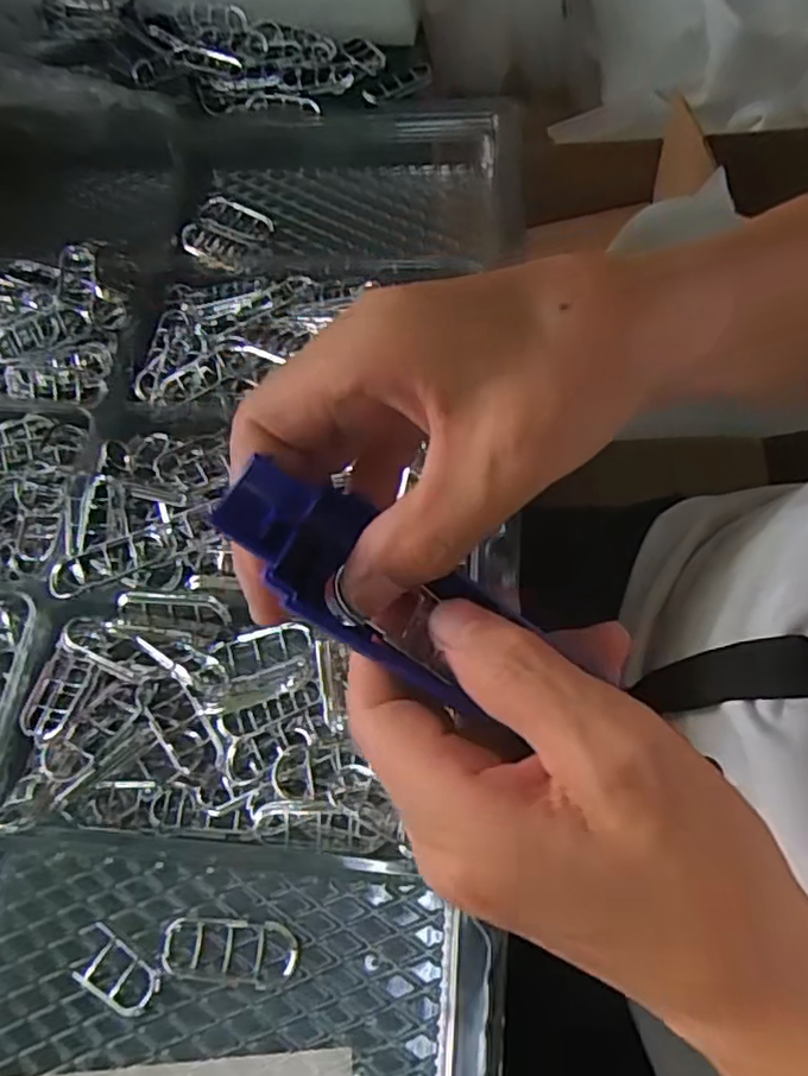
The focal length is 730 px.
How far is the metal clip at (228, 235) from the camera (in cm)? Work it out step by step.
Endpoints: (182, 232), (275, 232)
True size ~ 5.9 cm
Size in pixels = 275 - 182 = 93 px
Distance = focal length * true size / size in pixels = 730 * 5.9 / 93 = 46.3 cm
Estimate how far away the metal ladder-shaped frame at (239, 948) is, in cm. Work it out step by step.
Endpoints: (161, 948), (300, 957)
True size ~ 5.4 cm
Size in pixels = sqrt((300 - 161)**2 + (957 - 948)**2) = 139 px
Distance = focal length * true size / size in pixels = 730 * 5.4 / 139 = 28.4 cm
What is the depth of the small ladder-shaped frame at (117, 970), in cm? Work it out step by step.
Endpoints: (82, 931), (156, 995)
True size ~ 3.9 cm
Size in pixels = sqrt((156 - 82)**2 + (995 - 931)**2) = 98 px
Distance = focal length * true size / size in pixels = 730 * 3.9 / 98 = 29.1 cm
